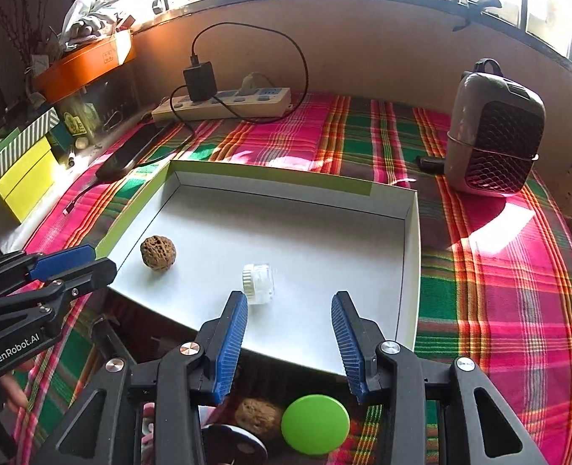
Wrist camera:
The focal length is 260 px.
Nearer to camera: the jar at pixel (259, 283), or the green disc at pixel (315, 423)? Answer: The green disc is the nearer one.
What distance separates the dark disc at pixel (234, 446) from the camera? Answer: 9.8 centimeters.
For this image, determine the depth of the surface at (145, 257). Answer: It's roughly 18.3 centimeters from the lens.
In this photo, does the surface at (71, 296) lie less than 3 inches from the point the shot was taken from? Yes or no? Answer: No
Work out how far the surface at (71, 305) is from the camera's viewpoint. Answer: The camera is 18.2 centimeters from the surface at (71, 305).
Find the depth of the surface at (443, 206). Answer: Maybe 22.7 centimeters.
